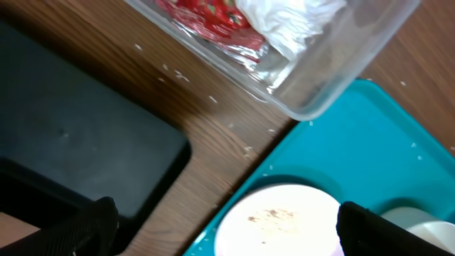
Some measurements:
If the crumpled tissues seen at (295,20) rolls and bumps the red wrapper seen at (206,16), does the red wrapper seen at (206,16) get pushed left or right as the camera sees it?
Left
Measuring how far the red wrapper seen at (206,16) is from the crumpled tissues seen at (295,20), with the tape's end hooked on the crumpled tissues seen at (295,20), which way does the tape run across the photo: left or right?
Left
If I push the black tray seen at (64,135) from its right side, will it move away from the centre or toward the centre of the photo?
Away from the centre
